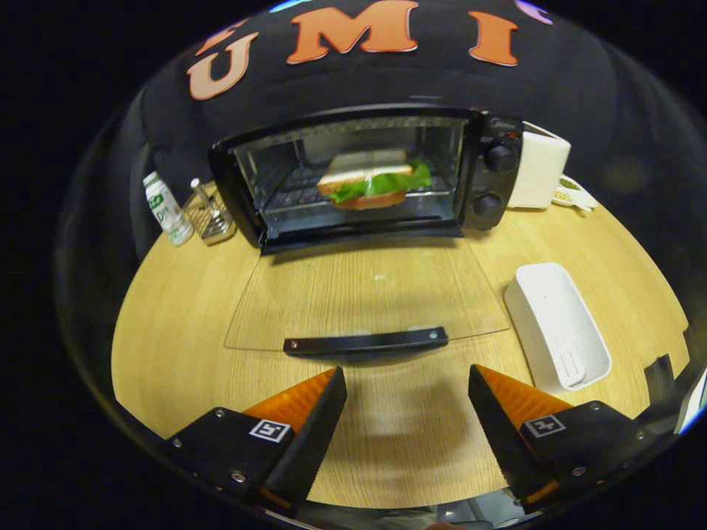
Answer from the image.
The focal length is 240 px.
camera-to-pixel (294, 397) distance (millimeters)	106
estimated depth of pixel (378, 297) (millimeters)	253
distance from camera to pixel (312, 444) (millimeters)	74
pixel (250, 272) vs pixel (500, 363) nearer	pixel (500, 363)
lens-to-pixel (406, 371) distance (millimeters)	194
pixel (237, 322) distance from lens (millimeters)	259
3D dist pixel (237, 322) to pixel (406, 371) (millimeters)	200
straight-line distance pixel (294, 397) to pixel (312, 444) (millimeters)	35
